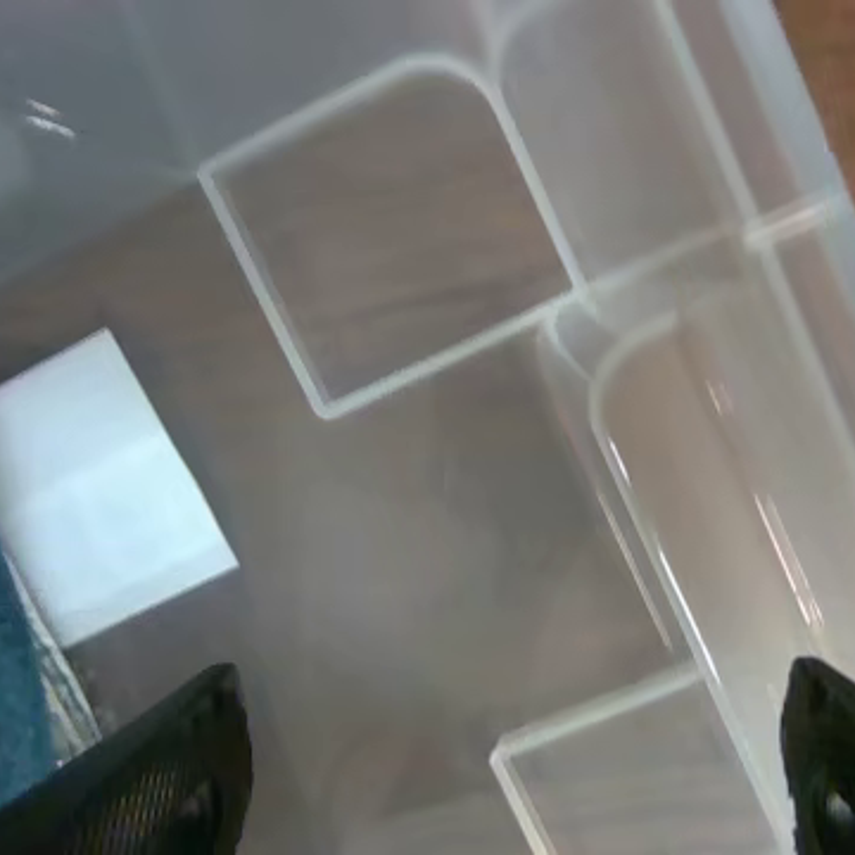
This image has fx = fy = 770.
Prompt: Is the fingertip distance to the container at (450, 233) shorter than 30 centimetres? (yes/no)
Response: yes

